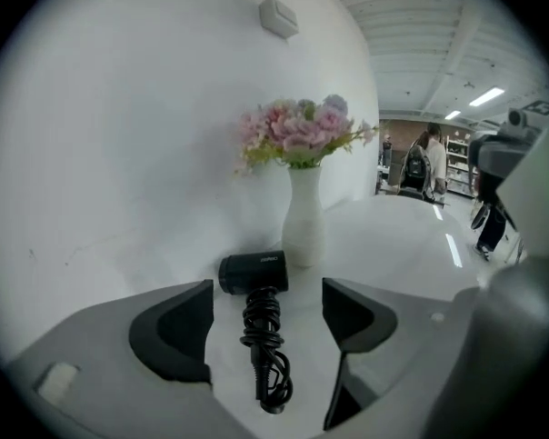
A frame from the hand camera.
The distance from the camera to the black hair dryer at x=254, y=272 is 0.206m.
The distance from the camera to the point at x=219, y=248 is 0.236m.
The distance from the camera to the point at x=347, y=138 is 0.142m.
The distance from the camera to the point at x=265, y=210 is 0.294m.
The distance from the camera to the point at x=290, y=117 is 0.129m.
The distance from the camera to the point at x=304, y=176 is 0.203m.
